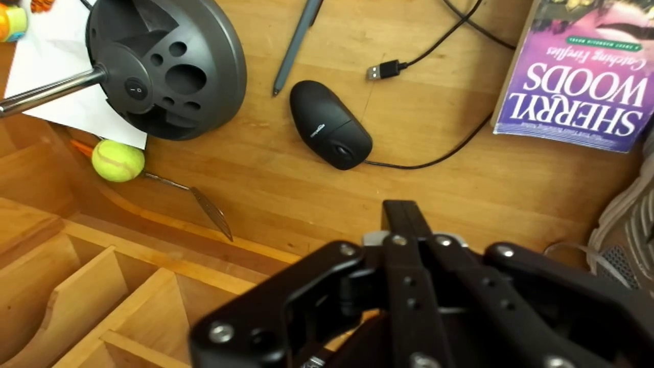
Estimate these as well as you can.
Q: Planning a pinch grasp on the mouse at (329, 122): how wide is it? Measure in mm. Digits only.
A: 57
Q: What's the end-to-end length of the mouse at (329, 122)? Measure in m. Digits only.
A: 0.106
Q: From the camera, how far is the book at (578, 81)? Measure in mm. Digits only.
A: 273
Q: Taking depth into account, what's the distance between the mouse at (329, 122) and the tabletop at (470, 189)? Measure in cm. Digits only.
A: 16.3
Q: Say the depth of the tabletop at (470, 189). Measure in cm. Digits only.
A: 39.2
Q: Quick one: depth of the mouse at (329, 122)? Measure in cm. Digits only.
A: 38.0
